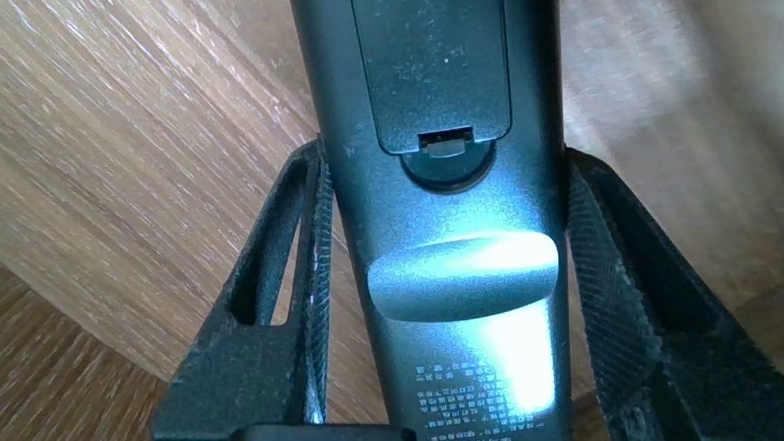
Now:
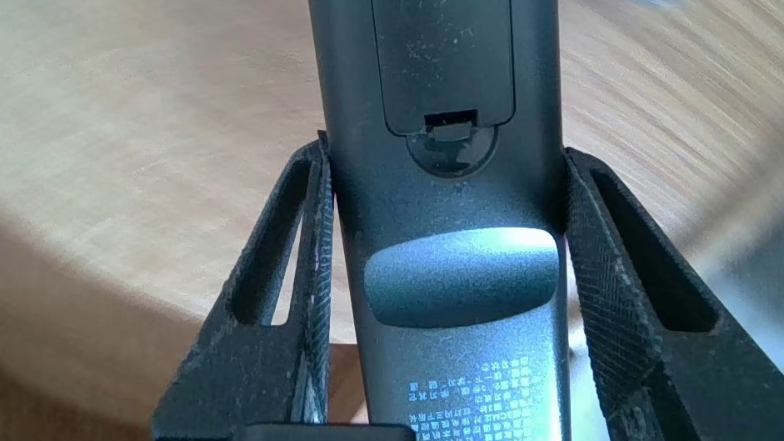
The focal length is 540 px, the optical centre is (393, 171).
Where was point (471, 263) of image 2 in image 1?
moved
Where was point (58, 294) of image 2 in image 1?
[128, 85]
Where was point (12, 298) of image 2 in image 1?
[19, 55]
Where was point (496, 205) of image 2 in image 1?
moved
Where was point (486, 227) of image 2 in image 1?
moved
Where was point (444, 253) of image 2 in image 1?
moved
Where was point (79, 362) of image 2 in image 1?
[119, 242]
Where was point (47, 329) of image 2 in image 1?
[74, 154]
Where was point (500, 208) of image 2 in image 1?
moved
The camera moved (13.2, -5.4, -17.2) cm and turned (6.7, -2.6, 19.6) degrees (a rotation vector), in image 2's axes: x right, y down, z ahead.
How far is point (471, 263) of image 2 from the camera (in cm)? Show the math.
In image 1: it moved, so can't triangulate
Depth ≈ 9.9 cm
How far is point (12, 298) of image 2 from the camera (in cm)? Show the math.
In image 1: (19, 55)
Lens distortion: small
With the camera's turn undone = (19, 55) rotated by (-6.7, 2.6, -19.6) degrees = (49, 244)
Parallax in y = 244 − 298 = -54 px
Pixels from centre = 244 − 171 = 73 px
Depth = (focal length × move down − pixels from centre × move ahead) / parallax = (540 × (-5.4) − 73 × (-17.2)) / (-54) = (-2916 − (-1255.6)) / (-54) = -1660.4 / (-54) = 30.7 cm
